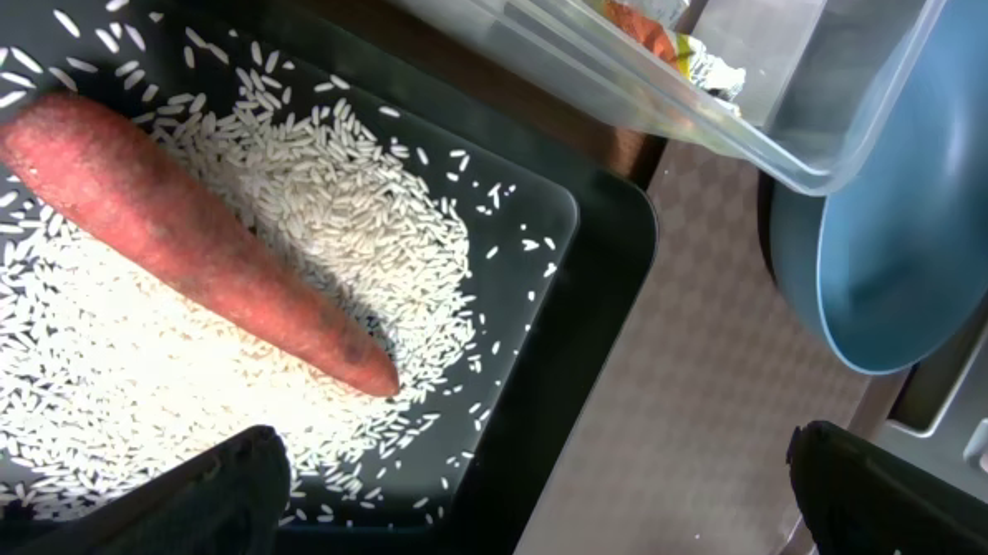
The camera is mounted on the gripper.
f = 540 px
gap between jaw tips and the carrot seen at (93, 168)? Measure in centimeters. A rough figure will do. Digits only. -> 12
